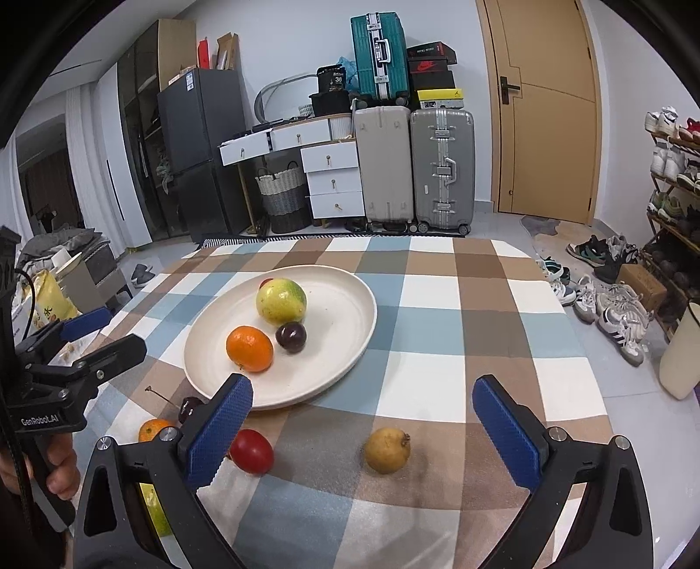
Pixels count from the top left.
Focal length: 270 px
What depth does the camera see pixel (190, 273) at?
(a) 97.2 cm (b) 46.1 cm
b
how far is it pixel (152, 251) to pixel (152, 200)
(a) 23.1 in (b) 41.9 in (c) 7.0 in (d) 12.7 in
a
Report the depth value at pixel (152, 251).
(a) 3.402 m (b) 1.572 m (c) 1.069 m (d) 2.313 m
d
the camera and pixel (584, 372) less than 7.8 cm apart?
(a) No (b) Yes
a
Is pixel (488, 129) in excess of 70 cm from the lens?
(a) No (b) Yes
b
